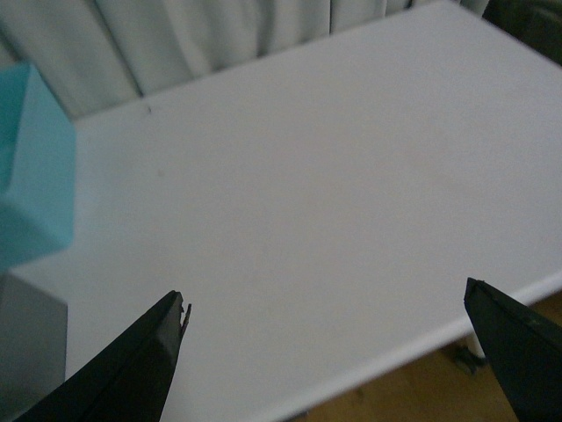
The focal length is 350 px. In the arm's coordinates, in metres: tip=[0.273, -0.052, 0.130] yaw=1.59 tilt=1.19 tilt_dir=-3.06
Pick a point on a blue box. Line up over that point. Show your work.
Blue box: at (38, 135)
Going straight down, the gripper lands at: (328, 415)
Gap right in the image ≈ -0.286 m
Gap up in the image ≈ 0.246 m
Image right, in the arm's axes = (cos(yaw), sin(yaw)) = (cos(1.59), sin(1.59)) = (-0.019, 1.000)
Image up, in the arm's axes = (-sin(yaw), cos(yaw)) = (-1.000, -0.019)
Move = gap right · image right + gap up · image up = -0.286 · (-0.019, 1.000) + 0.246 · (-1.000, -0.019) = (-0.241, -0.291) m
Goal = tip + move = (0.273, -0.052) + (-0.241, -0.291) = (0.032, -0.343) m
Length of the move = √((-0.241)² + (-0.291)²) = 0.378 m
Already lined up (within 0.02 m)? 0.378 ≥ 0.02, so no
